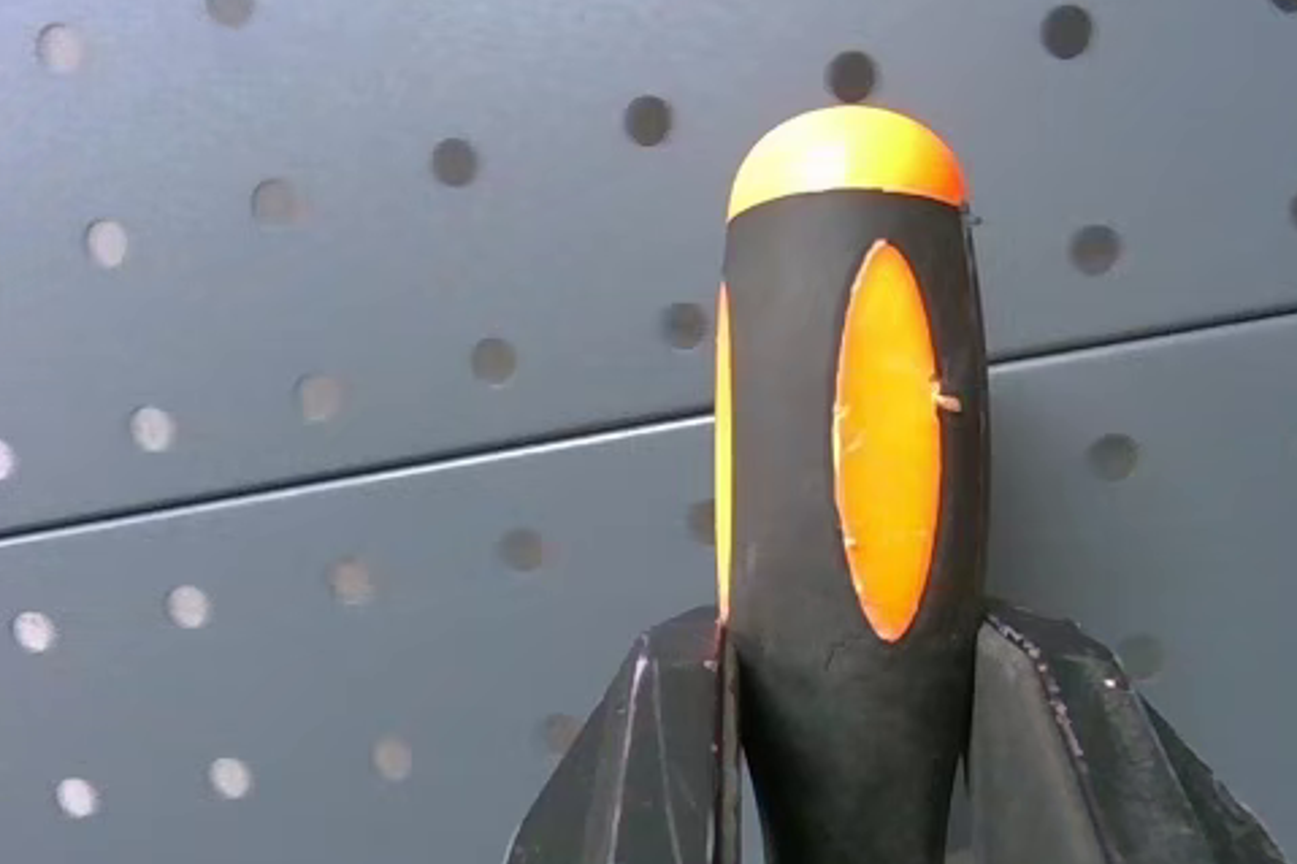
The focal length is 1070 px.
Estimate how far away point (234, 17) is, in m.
0.13
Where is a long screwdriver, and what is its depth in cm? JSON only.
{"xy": [854, 545], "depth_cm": 8.6}
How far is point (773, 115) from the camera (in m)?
0.13
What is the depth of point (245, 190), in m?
0.13
